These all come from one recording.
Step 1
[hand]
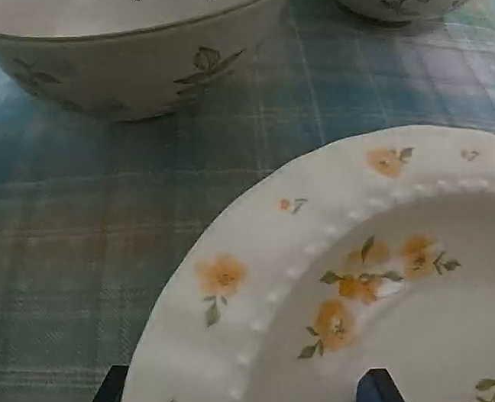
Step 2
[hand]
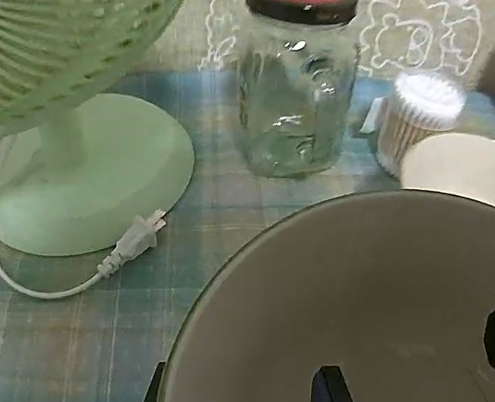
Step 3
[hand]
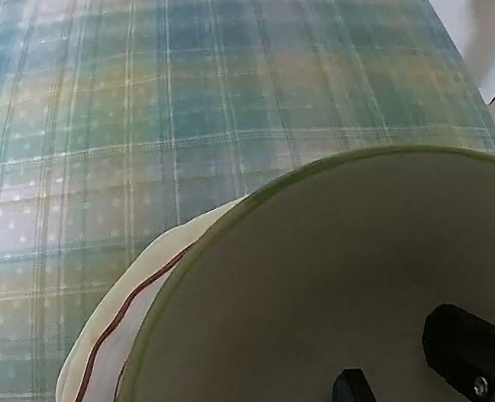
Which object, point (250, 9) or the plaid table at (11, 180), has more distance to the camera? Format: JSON {"estimate": "point (250, 9)"}
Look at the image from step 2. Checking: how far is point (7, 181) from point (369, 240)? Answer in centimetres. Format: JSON {"estimate_cm": 28.6}
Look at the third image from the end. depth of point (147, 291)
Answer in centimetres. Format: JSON {"estimate_cm": 14.3}
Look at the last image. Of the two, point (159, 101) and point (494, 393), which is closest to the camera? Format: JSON {"estimate": "point (494, 393)"}
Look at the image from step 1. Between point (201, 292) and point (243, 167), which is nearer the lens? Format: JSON {"estimate": "point (201, 292)"}
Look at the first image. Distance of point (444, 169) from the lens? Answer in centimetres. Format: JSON {"estimate_cm": 13.6}
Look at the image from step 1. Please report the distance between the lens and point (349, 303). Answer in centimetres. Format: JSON {"estimate_cm": 12.6}
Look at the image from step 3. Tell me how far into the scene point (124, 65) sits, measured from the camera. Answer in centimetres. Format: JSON {"estimate_cm": 27.9}
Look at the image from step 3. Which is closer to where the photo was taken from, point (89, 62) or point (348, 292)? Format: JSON {"estimate": "point (348, 292)"}
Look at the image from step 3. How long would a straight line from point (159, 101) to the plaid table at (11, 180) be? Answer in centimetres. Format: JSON {"estimate_cm": 9.5}
